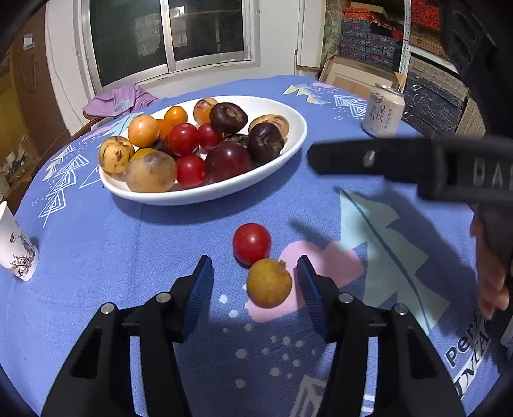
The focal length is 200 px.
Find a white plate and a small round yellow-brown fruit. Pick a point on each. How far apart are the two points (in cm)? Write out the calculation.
White plate: pixel (255, 106), depth ≈ 28.1 cm
Small round yellow-brown fruit: pixel (269, 283), depth ≈ 10.4 cm
Gap across the image ≈ 20.5 cm
Depth gap = 28.1 − 10.4 = 17.7 cm
Total distance = √(gap across the image² + depth gap²) = √(20.5² + 17.7²) = 27.1 cm
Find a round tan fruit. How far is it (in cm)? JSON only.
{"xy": [152, 173], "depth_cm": 13.0}
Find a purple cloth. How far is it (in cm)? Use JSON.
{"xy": [127, 99], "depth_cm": 69.3}
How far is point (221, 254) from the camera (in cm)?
14.2
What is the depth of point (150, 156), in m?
0.132
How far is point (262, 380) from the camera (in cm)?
8.4
